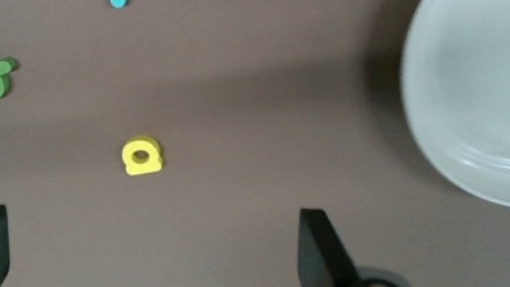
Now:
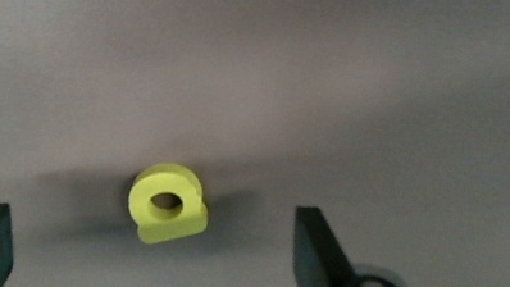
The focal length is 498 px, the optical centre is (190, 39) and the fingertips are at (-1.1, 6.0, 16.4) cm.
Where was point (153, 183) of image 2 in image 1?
[135, 145]
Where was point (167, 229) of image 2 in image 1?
[141, 168]
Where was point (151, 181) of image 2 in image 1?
[134, 144]
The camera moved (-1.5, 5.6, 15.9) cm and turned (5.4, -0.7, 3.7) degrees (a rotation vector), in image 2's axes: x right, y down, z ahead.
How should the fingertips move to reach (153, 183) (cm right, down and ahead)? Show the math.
Same point in image 1: (135, 145)
Lens distortion: small
Corrected for the turn = (135, 145) rotated by (-5.4, 0.7, -3.7) degrees = (148, 198)
Parallax in y = 198 - 183 = 15 px
Pixels from centre = 198 - 39 = 159 px
Depth = (focal length * move down - pixels from centre * move ahead) / parallax = (498 * 5.6 - 159 * 15.9) / 15 = (2788.8 - 2528.1) / 15 = 260.7 / 15 = 17.4 cm
Right of the camera = (x - centre x) * depth / focal length = (153 - 190) * 17.4 / 498 = -1.3 cm
Down from the camera = (y - centre y) * depth / focal length = (183 - 39) * 17.4 / 498 = 5.0 cm
Offset = (right, down, depth) - fingertips = (-1.3, 5.0, 17.4) - (-1.1, 6.0, 16.4) = (-0.2, -1.0, 1.0) cm
Between the fingers? maybe
